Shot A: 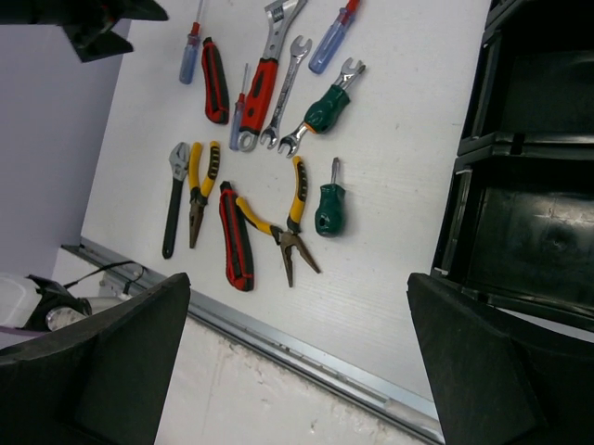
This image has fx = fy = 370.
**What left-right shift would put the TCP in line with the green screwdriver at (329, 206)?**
Right 1.4 in

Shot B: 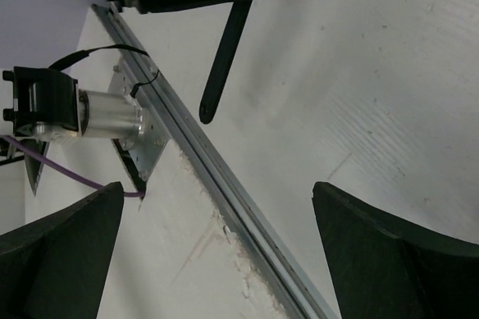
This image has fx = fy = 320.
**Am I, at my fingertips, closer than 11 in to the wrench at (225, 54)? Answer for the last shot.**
Yep

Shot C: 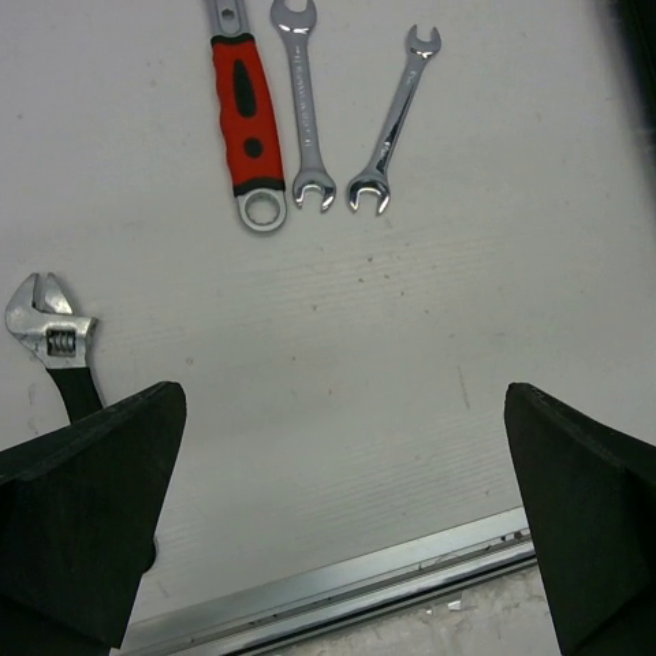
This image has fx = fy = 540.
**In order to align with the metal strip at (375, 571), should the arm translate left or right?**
Right

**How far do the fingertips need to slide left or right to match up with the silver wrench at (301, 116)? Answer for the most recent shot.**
Left 1.4 in

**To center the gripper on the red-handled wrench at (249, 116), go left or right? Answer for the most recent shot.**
Left

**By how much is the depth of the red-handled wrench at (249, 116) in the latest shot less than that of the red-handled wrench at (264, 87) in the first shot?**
6.3 in

